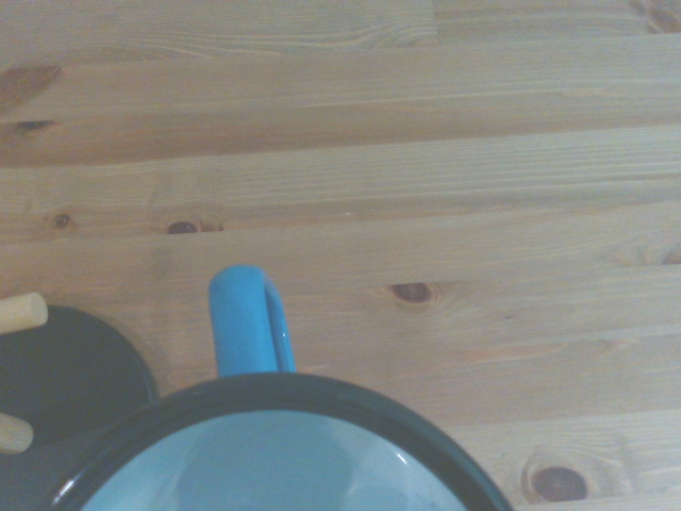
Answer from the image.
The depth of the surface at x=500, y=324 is 414 mm.
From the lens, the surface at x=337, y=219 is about 436 mm away.
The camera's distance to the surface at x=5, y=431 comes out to 339 mm.
